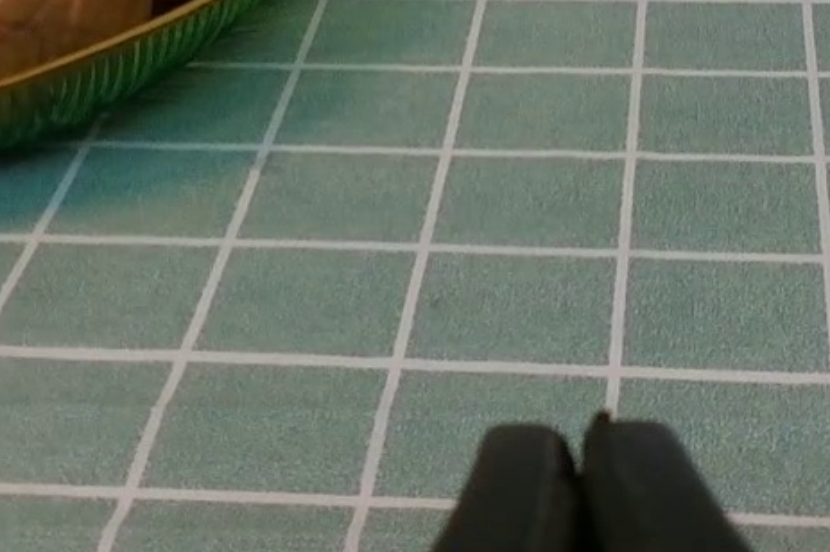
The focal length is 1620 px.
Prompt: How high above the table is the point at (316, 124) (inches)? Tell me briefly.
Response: Its height is 0.0 in.

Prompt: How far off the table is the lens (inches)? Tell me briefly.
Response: The camera is at 9.3 in.

